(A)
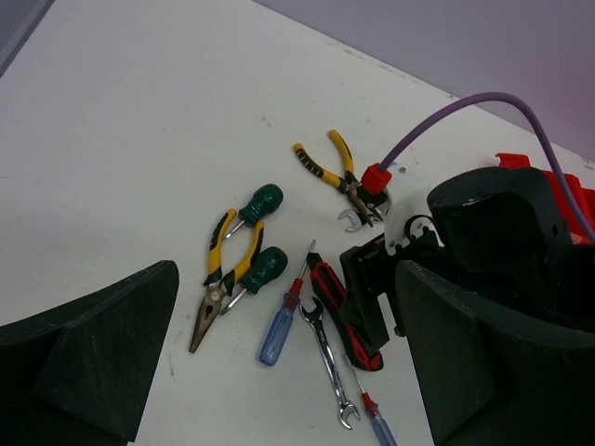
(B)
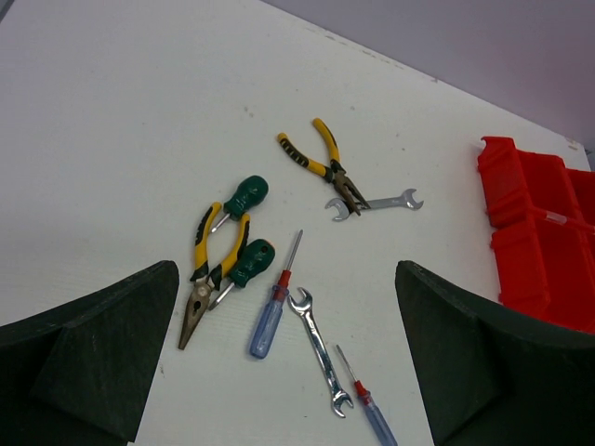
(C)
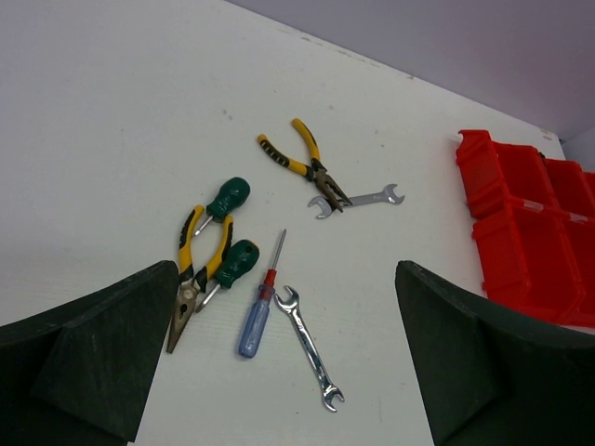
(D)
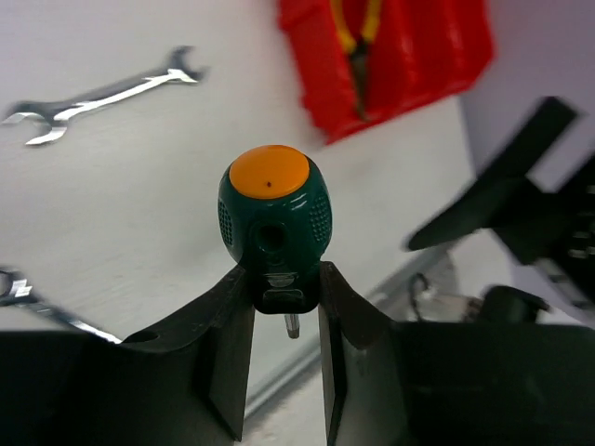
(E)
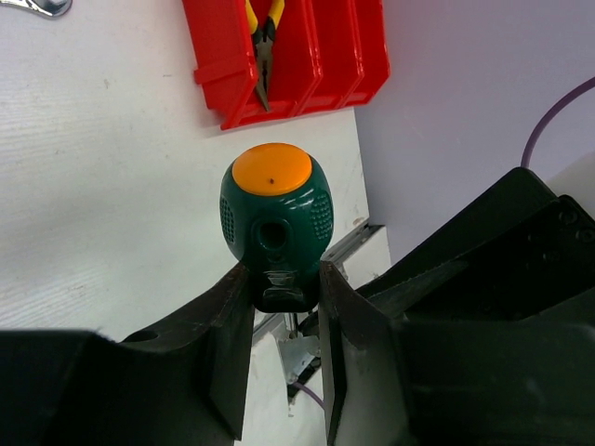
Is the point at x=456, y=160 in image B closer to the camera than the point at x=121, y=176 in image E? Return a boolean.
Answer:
False
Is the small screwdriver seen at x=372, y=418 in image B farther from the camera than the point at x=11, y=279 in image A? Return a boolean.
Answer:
True
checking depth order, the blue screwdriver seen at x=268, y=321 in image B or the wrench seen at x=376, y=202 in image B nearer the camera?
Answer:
blue screwdriver
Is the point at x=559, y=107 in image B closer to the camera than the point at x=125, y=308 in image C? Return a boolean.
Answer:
False
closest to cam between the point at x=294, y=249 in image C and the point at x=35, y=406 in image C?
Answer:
point at x=35, y=406 in image C
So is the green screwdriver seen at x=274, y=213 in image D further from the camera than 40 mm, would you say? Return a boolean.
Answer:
True
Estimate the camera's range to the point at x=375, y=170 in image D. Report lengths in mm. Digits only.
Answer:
542
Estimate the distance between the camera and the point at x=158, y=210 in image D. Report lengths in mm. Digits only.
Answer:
335
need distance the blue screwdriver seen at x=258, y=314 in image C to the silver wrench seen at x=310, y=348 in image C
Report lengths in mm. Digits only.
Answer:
74
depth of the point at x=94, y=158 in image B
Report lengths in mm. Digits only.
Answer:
395
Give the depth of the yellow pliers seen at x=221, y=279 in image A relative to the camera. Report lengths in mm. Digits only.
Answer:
395
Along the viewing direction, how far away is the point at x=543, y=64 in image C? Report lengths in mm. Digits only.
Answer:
700
